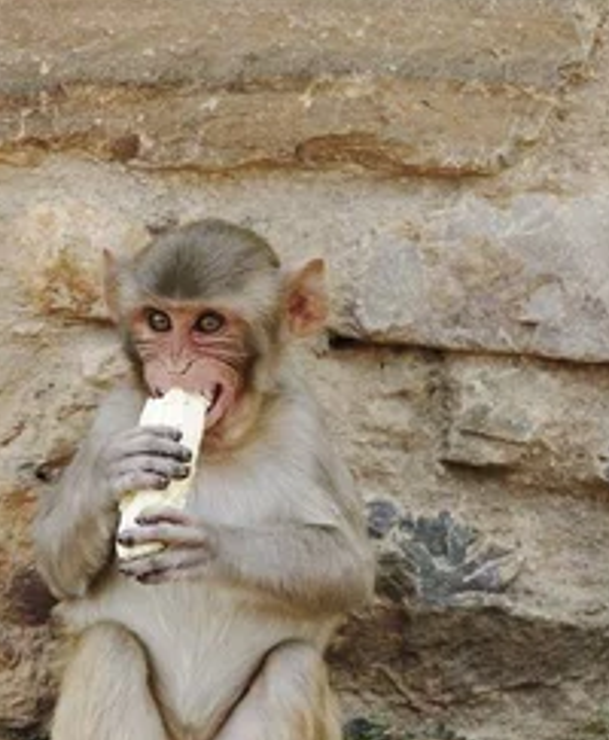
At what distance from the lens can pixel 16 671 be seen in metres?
5.23

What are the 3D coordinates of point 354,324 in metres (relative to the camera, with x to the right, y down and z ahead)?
(0.08, -0.08, 5.17)

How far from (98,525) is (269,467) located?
32 cm

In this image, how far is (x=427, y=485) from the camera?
208 inches

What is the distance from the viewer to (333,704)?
16.7ft

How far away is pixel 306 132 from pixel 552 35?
0.44 metres

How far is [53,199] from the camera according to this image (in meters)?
5.03

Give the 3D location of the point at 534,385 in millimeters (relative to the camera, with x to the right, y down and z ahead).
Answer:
(391, 26, 5224)

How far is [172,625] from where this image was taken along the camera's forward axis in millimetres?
5107

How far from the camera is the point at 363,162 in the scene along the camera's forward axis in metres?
5.13

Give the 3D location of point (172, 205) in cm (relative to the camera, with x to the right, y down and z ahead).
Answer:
(-22, -28, 511)

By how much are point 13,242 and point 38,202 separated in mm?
77

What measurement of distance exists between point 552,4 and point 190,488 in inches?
39.4

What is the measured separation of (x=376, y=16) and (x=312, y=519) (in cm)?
83

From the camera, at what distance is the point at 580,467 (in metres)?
5.24

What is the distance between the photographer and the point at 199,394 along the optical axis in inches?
193

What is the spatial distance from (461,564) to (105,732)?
2.31 ft

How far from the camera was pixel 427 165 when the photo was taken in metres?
5.12
